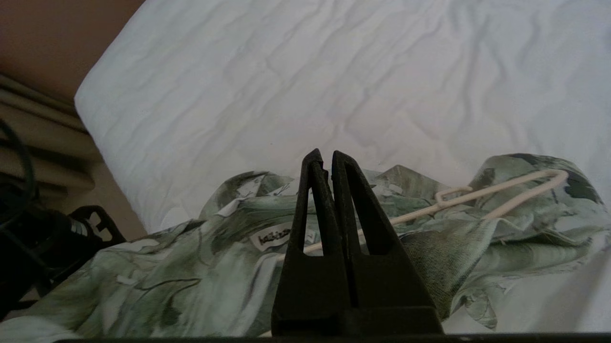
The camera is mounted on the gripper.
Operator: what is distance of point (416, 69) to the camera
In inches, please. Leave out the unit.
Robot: 16.6
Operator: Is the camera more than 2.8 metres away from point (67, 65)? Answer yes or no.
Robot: no
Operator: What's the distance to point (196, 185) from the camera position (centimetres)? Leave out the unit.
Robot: 52.5
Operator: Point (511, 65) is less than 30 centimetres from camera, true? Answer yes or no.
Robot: no
